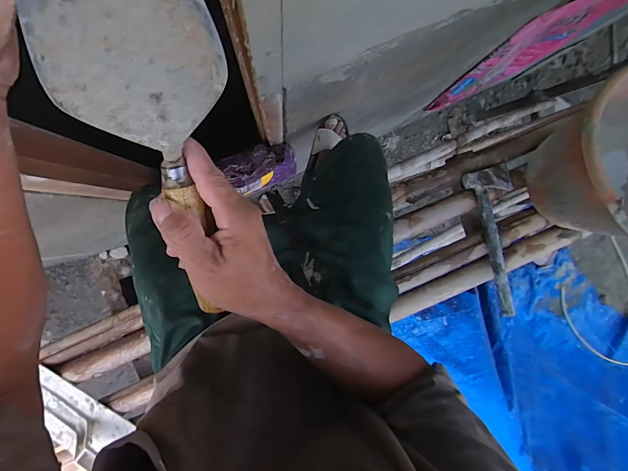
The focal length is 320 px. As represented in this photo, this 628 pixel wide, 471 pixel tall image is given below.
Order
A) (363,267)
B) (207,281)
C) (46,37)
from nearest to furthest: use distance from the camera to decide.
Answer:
1. (46,37)
2. (207,281)
3. (363,267)

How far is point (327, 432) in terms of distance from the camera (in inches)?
10.67

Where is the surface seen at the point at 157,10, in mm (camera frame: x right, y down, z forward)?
(-83, -119, 171)

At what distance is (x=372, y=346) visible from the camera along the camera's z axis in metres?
0.308

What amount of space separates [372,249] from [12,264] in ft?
1.298

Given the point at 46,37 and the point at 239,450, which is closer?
the point at 46,37

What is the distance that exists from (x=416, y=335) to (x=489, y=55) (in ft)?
4.257

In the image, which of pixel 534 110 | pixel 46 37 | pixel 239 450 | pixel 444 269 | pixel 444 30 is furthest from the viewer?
pixel 534 110

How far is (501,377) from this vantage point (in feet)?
5.419

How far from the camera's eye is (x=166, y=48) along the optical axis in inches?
6.94

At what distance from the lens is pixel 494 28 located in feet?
2.846

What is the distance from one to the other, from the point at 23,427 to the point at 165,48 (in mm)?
253

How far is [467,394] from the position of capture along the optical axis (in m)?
1.557

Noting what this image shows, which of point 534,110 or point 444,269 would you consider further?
point 534,110

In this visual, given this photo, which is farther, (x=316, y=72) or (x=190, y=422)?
(x=316, y=72)

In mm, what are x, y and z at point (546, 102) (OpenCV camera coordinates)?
(1265, -723, 1757)

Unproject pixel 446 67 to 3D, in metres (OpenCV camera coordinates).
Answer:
(0.414, -0.526, 1.011)

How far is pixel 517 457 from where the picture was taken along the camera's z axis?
143.3cm

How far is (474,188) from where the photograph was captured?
601 mm

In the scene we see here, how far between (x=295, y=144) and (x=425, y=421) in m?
1.212

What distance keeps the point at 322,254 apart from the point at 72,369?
0.501 m

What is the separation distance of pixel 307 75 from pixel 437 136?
1.845 metres

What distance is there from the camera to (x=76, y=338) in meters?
0.582
